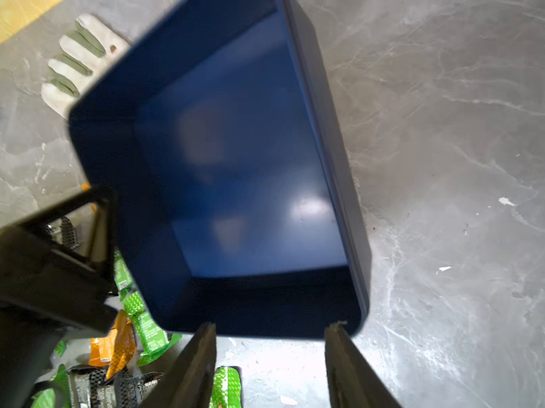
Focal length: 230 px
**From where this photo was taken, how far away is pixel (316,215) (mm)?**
211 mm

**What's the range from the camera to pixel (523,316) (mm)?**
186 mm

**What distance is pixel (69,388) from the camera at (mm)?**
287 mm

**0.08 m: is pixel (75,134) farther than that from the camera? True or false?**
true

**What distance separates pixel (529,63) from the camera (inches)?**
7.8 in

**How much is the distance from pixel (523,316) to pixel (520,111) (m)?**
0.154 m

